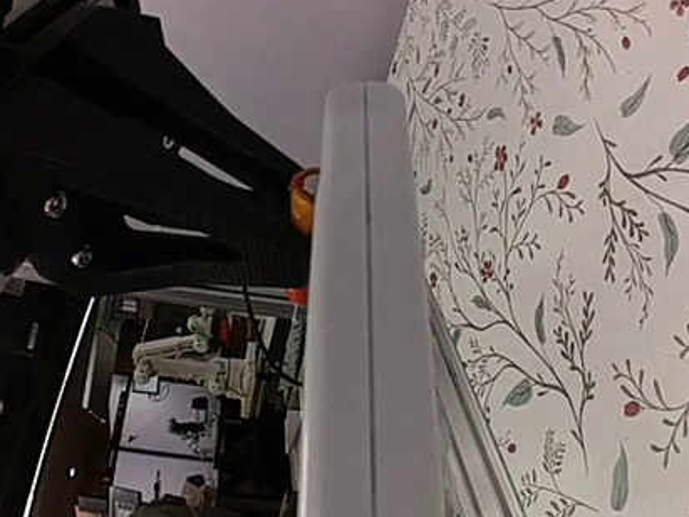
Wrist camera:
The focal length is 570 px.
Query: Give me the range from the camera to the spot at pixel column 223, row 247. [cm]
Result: 13.5 centimeters.
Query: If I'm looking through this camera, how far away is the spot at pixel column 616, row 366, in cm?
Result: 23.9 centimeters.
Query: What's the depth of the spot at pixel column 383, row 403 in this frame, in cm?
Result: 6.5 centimeters.
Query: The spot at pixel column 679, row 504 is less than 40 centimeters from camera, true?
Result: Yes.
